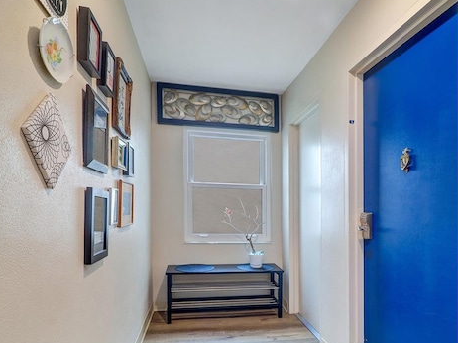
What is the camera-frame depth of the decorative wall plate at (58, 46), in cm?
100.0
